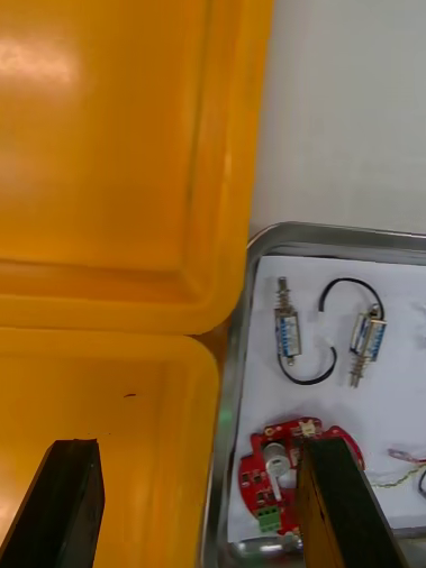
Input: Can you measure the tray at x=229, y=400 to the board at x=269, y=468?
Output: 6.0 cm
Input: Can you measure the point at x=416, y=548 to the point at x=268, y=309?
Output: 22.9 cm
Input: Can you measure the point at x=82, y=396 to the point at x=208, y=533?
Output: 12.8 cm
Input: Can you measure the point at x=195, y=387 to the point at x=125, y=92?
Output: 17.6 cm
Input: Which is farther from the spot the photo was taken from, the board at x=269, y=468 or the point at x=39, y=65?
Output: the board at x=269, y=468
